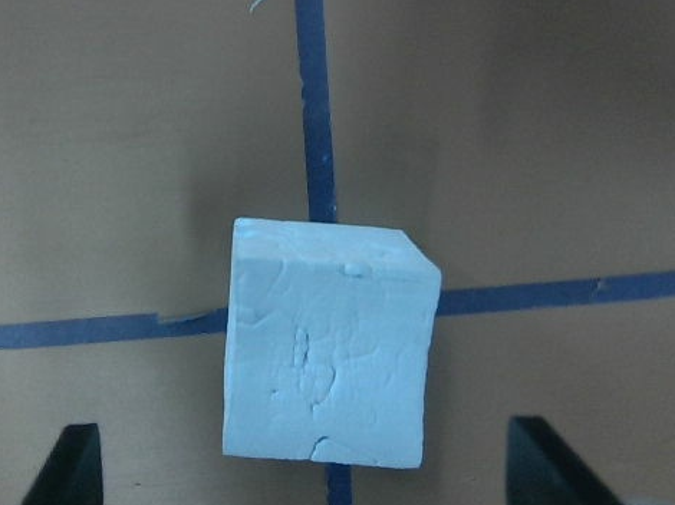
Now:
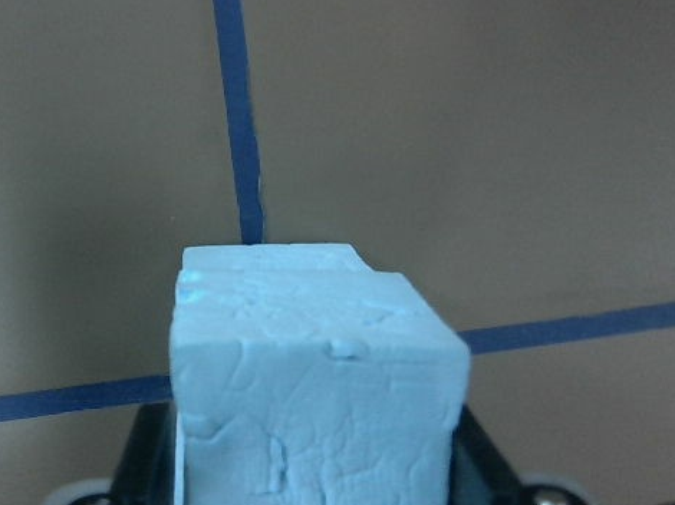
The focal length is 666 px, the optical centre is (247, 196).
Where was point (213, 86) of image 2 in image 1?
out of view
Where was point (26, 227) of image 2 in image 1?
out of view
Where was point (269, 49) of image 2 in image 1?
out of view
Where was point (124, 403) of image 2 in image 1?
out of view
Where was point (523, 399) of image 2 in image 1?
out of view
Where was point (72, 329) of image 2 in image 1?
out of view
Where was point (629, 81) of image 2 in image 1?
out of view
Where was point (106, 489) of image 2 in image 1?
on the gripper
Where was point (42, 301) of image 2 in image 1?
out of view
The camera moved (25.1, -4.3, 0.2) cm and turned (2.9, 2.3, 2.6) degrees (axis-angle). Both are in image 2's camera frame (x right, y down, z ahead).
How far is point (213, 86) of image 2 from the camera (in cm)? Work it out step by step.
Same point in image 1: out of view, so can't triangulate
Estimated depth ~ 23.9 cm
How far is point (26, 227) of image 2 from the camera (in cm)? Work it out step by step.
Same point in image 1: out of view, so can't triangulate
Estimated depth ~ 24.2 cm
